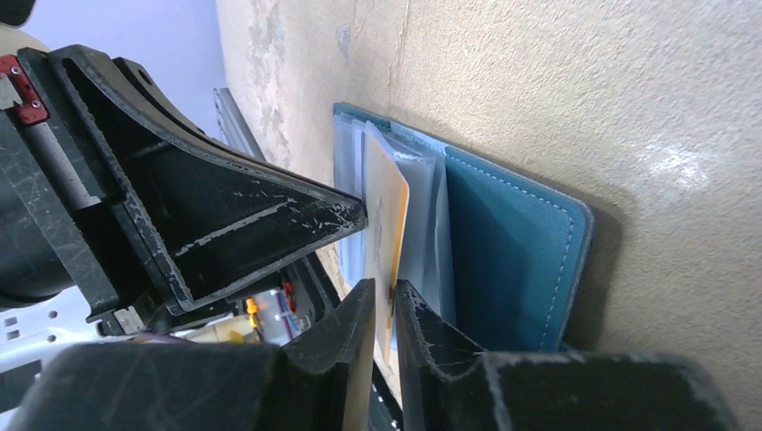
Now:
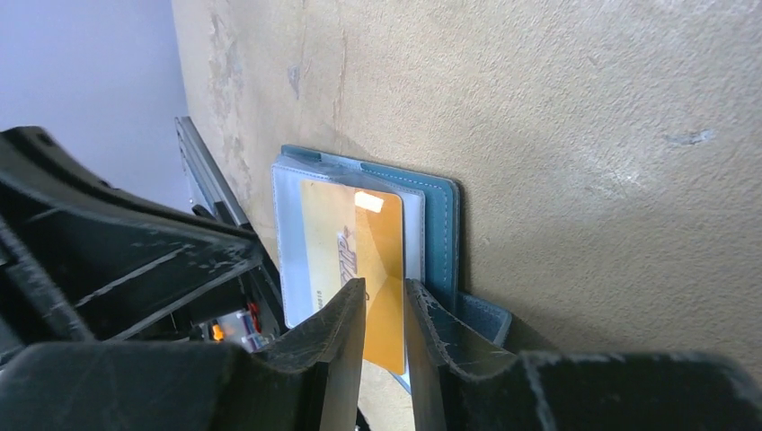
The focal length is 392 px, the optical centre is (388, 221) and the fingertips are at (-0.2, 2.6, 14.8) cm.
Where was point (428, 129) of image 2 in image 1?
[515, 98]
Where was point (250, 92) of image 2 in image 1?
[292, 58]
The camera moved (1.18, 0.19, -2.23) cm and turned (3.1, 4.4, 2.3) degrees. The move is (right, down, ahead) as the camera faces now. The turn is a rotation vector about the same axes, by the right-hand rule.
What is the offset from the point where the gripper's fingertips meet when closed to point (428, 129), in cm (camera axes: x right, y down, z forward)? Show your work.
Same point in image 1: (515, 98)
Lens distortion: small
Without the rotation = (515, 98) rotated by (-3.1, -4.4, -2.3) degrees = (476, 119)
Disparity in x = 476 − 428 = 48 px
Pixels from centre = 476 − 388 = 88 px
Depth = (focal length × move right − pixels from centre × move ahead) / disparity = (392 × 1.18 − 88 × (-2.23)) / 48 = (462.56 − (-196.24)) / 48 = 658.8 / 48 = 13.7 cm
Right of the camera = (x − centre x) × depth / focal length = (428 − 388) × 13.7 / 392 = 1.4 cm
Down from the camera = (y − centre y) × depth / focal length = (129 − 221) × 13.7 / 392 = -3.2 cm
Offset = (right, down, depth) − fingertips = (1.4, -3.2, 13.7) − (-0.2, 2.6, 14.8) = (1.6, -5.8, -1.1) cm
Between the fingers? no
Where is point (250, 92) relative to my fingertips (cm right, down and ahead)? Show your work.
Same point in image 1: (292, 58)
Lens distortion: small
Without the rotation = (292, 58) rotated by (-3.1, -4.4, -2.3) degrees = (256, 84)
Disparity in y = 84 − 92 = -8 px, too small to triangulate
Depth ≈ 28.3 cm
Right of the camera ≈ -10.1 cm
Down from the camera ≈ -9.4 cm
Offset = (right, down, depth) − fingertips = (-10.1, -9.4, 28.3) − (-0.2, 2.6, 14.8) = (-9.9, -12.0, 13.5) cm
Between the fingers? no
